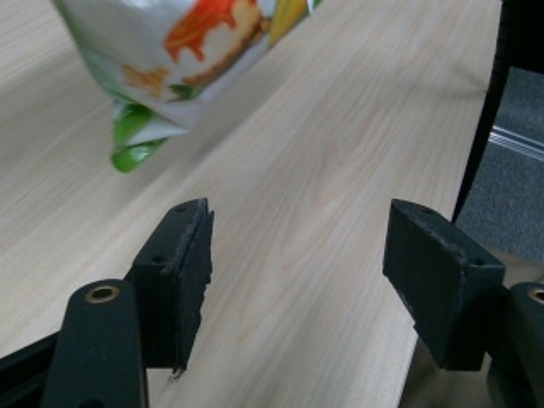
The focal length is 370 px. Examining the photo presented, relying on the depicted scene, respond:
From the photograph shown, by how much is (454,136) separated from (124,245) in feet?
0.717

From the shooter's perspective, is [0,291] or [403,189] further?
[403,189]

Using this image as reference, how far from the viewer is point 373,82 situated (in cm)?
28.2

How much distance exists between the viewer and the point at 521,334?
0.208ft

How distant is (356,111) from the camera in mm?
259

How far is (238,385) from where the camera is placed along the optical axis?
0.150 metres

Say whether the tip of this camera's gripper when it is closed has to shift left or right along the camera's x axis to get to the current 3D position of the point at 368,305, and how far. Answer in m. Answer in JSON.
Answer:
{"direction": "right", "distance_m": 0.037}

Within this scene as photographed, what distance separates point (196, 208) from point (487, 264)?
68 mm

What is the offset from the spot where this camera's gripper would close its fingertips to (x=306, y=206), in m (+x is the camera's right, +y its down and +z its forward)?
(0.011, -0.006, 0.093)

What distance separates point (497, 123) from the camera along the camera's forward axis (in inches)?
48.64

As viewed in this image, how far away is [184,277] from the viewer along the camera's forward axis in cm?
7.6

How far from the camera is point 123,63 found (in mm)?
133

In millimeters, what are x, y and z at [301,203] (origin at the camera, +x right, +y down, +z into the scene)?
(17, 0, 207)

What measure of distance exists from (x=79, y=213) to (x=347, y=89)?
0.654 feet

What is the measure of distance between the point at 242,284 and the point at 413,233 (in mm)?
102

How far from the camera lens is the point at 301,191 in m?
0.213

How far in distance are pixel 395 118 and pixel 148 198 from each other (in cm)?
17.3

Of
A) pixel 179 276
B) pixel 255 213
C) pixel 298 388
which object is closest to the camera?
pixel 179 276

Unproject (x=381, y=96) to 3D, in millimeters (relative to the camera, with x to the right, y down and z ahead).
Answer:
(80, -79, 272)

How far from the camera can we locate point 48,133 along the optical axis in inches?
8.92

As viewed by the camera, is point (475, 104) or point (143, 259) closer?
point (143, 259)

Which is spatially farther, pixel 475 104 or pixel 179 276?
pixel 475 104

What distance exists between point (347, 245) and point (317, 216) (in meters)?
0.023

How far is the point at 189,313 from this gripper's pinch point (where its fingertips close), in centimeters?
4.6

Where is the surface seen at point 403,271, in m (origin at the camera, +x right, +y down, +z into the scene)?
(0.035, 0.018, 0.097)

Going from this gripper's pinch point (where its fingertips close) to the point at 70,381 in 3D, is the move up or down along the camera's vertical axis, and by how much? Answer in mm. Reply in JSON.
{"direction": "down", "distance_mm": 17}

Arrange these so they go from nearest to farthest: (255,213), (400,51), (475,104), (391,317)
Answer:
(391,317) → (255,213) → (475,104) → (400,51)
